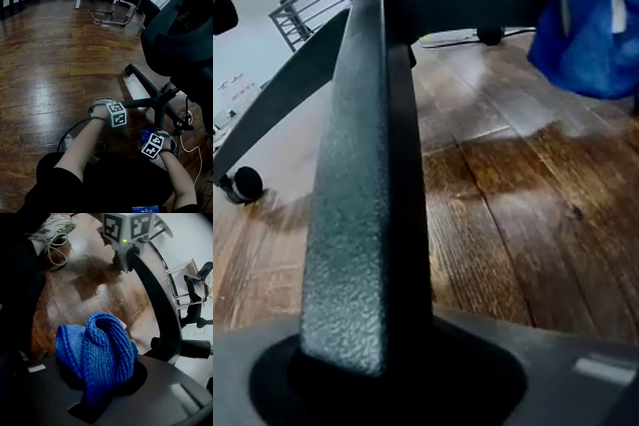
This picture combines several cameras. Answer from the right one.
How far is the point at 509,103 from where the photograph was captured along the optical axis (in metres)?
0.247

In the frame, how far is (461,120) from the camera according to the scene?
0.820 feet

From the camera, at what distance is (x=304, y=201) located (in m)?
0.240

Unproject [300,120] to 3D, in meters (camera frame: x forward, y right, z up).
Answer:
(0.461, -0.331, 0.254)

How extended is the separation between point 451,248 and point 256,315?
7.92 inches

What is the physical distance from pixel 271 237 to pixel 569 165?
333mm

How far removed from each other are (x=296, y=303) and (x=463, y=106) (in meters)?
0.305

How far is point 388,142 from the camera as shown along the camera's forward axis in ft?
0.234

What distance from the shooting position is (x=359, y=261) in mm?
60

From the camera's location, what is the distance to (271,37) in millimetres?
2143

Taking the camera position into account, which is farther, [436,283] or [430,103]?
[430,103]

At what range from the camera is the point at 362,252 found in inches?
2.39

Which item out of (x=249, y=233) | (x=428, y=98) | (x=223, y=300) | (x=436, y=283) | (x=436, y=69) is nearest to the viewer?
(x=436, y=283)

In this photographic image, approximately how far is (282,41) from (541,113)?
4.249 metres

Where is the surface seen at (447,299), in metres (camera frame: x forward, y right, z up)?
(0.137, 0.015, -0.058)

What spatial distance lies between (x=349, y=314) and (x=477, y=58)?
48.0cm

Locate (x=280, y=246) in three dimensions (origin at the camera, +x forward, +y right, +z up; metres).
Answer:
(0.202, -0.166, -0.042)

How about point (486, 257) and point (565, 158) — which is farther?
point (565, 158)

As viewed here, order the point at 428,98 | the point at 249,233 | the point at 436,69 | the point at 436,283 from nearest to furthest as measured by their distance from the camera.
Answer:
the point at 436,283 < the point at 249,233 < the point at 428,98 < the point at 436,69

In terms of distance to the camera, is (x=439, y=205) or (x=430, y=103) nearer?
(x=439, y=205)

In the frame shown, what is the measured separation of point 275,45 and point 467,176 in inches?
167.19

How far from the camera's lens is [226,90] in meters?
2.016

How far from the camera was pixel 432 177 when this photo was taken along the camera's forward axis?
0.206 metres
